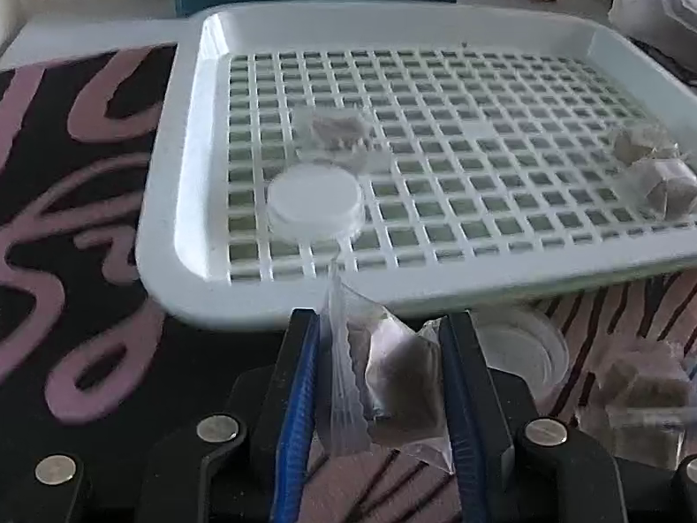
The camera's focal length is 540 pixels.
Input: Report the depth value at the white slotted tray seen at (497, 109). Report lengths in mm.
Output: Looks like 309 millimetres.
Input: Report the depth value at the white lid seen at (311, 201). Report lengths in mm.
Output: Looks like 210 millimetres.
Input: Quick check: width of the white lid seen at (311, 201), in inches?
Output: 1.5 inches wide.
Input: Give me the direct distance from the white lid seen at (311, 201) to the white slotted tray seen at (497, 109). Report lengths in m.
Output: 0.147 metres or so.
